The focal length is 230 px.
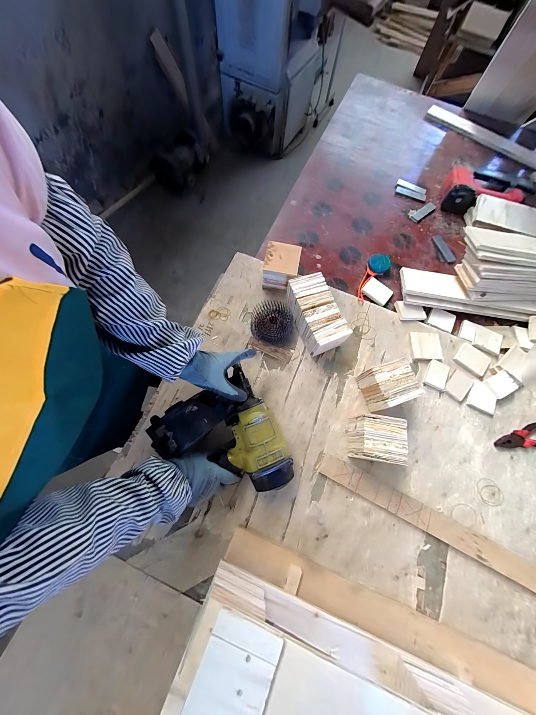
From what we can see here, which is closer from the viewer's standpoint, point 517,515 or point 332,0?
point 517,515

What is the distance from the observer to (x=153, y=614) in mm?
442

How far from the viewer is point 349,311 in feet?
2.172

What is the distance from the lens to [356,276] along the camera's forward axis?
0.718m

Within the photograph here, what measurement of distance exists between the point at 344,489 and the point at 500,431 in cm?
43.3

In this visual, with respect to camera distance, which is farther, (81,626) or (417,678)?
(81,626)

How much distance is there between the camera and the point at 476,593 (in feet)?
1.574

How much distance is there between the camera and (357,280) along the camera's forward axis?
71.2 centimetres

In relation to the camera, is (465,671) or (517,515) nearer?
(465,671)

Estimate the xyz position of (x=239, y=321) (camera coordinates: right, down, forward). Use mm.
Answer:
(-80, -102, 648)

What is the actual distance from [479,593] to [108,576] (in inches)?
29.83

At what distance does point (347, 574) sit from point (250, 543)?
20.6 centimetres

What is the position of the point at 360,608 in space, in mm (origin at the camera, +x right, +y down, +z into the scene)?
(180, 487, 447)

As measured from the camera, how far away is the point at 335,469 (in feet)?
1.708

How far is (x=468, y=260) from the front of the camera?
0.603 m

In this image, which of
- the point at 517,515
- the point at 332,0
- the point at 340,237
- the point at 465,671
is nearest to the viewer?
the point at 465,671

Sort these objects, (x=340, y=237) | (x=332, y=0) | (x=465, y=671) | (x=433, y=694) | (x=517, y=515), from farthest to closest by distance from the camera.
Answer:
1. (x=332, y=0)
2. (x=340, y=237)
3. (x=517, y=515)
4. (x=465, y=671)
5. (x=433, y=694)

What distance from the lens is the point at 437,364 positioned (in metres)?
0.618

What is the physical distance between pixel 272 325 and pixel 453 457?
0.545 meters

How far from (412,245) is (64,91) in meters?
1.952

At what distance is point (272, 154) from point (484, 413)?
7.855ft

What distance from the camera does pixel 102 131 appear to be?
1399 millimetres

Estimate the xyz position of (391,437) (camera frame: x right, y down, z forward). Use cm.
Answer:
(25.4, 16.6, 47.4)
